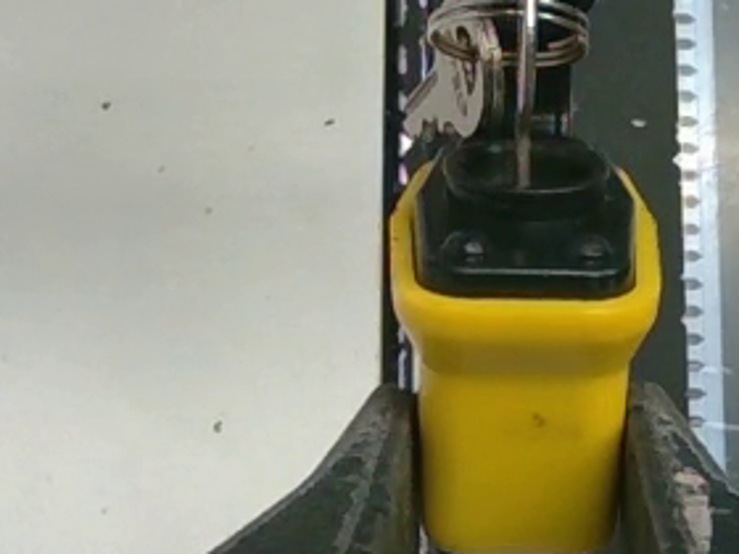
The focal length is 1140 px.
In terms of distance from the camera, by what margin does the surface at [267, 11] exceed the surface at [552, 141], in m? Just the number.
=> 0.332
Camera distance of the surface at [38, 133], in m? Just the number.
=> 0.455
What's the depth of the surface at [128, 299] in this frame, in m? Just the number.
=> 0.448
